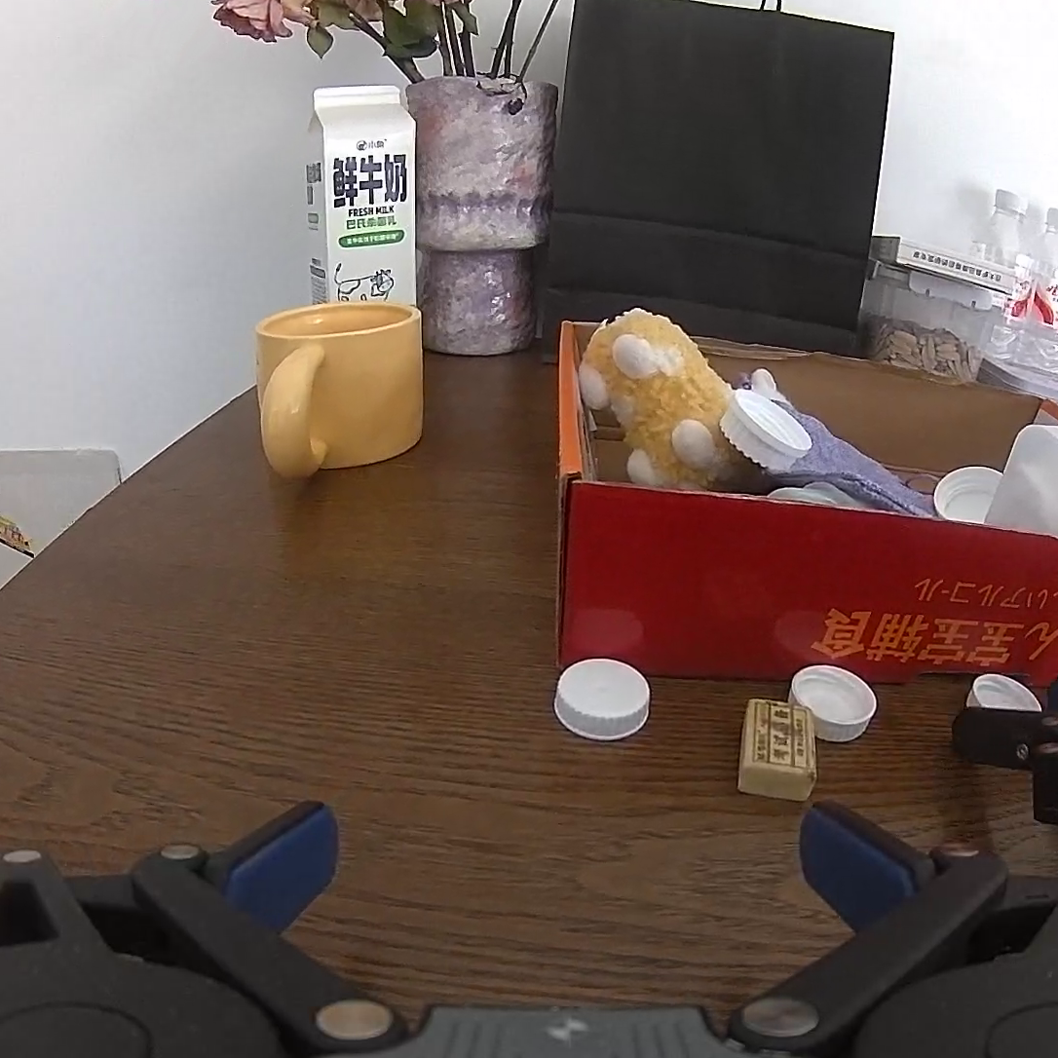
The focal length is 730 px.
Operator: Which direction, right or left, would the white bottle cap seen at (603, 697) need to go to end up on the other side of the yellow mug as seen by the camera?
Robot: Left.
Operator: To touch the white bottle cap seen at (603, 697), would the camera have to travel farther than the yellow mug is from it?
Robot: No.
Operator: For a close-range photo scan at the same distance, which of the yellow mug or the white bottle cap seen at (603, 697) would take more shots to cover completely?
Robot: The yellow mug.
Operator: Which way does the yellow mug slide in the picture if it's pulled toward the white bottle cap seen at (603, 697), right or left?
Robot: Right.
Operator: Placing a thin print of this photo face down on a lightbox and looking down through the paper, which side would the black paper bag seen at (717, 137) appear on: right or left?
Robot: Left.
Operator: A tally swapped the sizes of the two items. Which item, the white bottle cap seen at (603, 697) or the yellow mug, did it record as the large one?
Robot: The white bottle cap.
